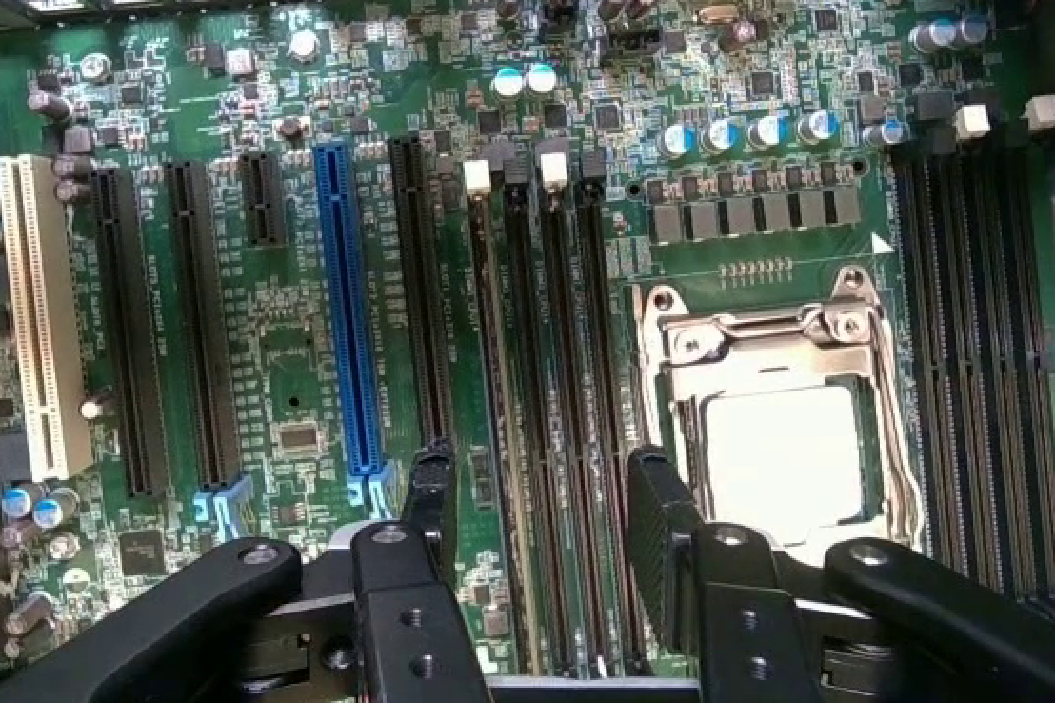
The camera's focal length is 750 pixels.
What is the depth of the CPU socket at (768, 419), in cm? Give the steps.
Actual size ≈ 7.3 cm
Edge pixels: (649, 438), (898, 399)
Size in pixels = √((898 - 649)² + (438 - 399)²) = 252 px
Distance = focal length · actual size / size in pixels = 750 · 7.3 / 252 = 21.7 cm
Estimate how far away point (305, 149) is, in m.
0.211
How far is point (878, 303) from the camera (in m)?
0.214
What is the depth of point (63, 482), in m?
0.209
